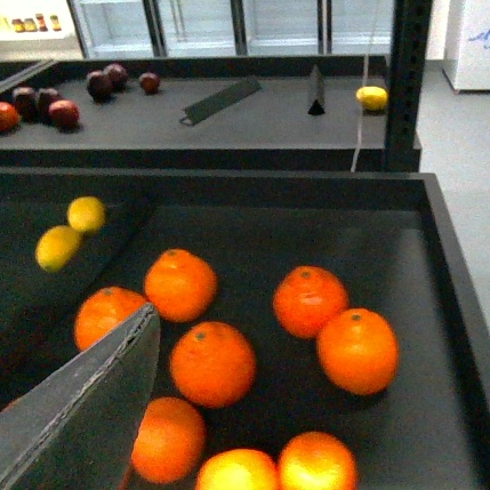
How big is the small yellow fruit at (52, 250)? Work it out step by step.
Real span ~ 8.1 cm
Endpoints: (39, 264), (74, 229)
Apparent span = sqrt((74 - 39)**2 + (264 - 229)**2) = 49 px
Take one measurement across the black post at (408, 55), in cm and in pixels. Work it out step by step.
Real span ~ 5.8 cm
Endpoints: (390, 54), (423, 57)
Apparent span = sqrt((423 - 390)**2 + (57 - 54)**2) = 33 px
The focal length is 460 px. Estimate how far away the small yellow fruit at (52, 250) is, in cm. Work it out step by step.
Distance = focal length * real span / apparent span = 460 * 8.1 / 49 = 76.0 cm
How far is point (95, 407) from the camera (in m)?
0.074
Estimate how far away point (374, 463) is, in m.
0.470
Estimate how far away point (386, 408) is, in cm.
52.4
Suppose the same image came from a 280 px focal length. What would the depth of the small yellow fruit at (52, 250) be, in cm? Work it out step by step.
Distance = focal length * real span / apparent span = 280 * 8.1 / 49 = 46.3 cm
